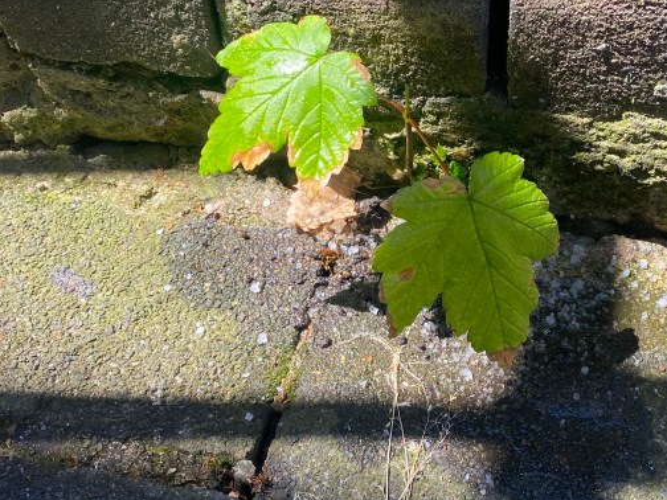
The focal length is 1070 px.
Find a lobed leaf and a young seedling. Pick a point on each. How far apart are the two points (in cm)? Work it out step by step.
Lobed leaf: pixel (469, 253), depth ≈ 38.0 cm
Young seedling: pixel (430, 212), depth ≈ 38.2 cm
Difference in the image plane ≈ 2.0 cm
Depth difference = 38.2 - 38.0 = 0.2 cm
Straight-line distance = √(difference in the image plane² + depth difference²) = √(2.0² + 0.2²) = 2.0 cm
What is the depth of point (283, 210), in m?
0.483
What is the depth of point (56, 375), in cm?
41.2
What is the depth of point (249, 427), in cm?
39.7
